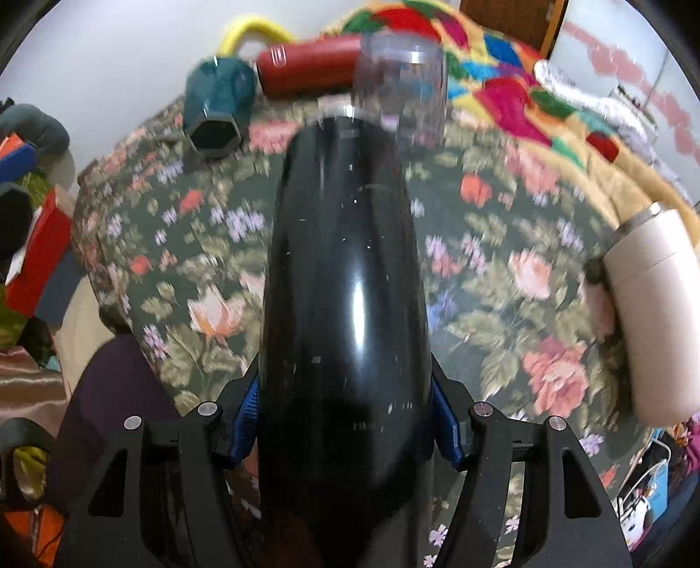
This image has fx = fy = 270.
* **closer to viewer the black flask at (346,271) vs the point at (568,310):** black flask at (346,271)
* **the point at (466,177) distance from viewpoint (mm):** 166
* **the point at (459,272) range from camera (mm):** 140
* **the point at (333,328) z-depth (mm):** 71
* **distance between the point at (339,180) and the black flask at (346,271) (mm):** 35
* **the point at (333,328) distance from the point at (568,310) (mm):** 156
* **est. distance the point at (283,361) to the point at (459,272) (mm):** 109
